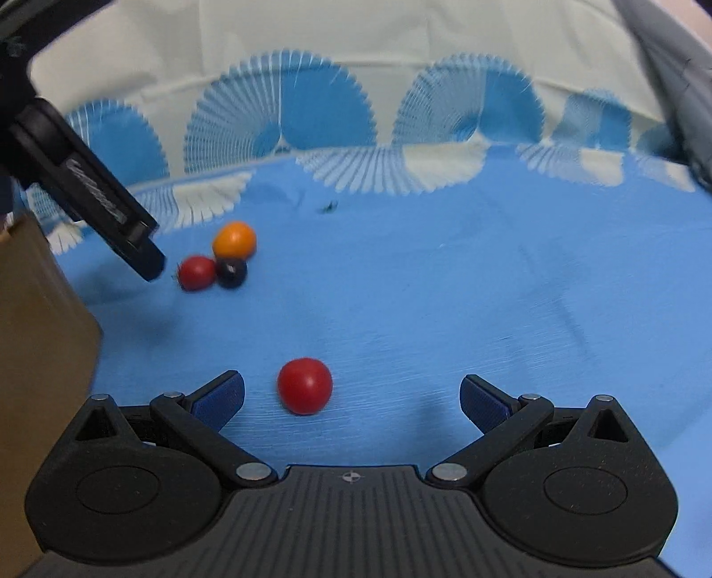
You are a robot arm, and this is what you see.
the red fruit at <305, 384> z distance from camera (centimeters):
17.4
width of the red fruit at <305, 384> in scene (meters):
0.031
